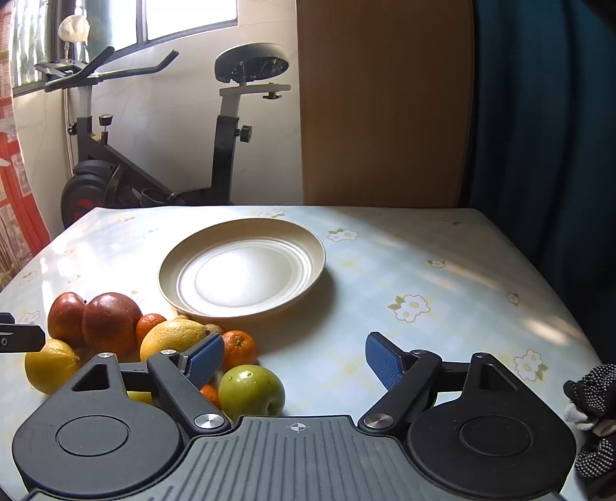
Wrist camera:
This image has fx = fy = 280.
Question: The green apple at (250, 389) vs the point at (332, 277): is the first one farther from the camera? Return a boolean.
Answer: false

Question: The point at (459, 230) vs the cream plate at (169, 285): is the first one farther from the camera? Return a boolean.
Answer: true

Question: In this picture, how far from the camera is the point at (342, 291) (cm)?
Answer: 30.9

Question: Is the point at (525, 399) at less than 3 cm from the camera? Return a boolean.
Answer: false

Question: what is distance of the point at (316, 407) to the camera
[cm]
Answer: 19.9

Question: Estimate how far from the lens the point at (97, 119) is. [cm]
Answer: 78.8

